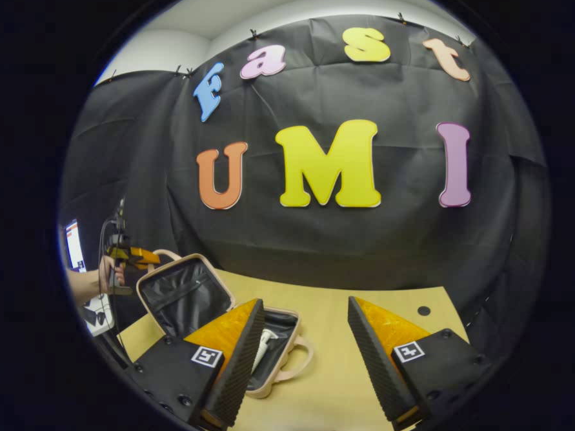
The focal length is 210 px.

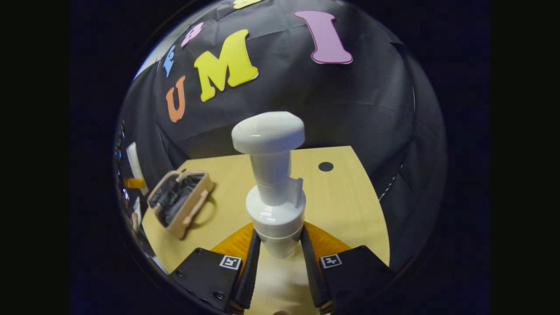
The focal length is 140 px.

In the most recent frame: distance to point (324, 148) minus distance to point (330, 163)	95 mm
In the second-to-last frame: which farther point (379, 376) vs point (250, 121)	point (250, 121)
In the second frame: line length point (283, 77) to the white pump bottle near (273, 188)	582 mm
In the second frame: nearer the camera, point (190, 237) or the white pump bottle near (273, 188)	the white pump bottle near (273, 188)
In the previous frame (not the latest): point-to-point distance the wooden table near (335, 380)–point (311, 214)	629 mm
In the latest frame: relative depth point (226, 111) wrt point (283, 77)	148 mm
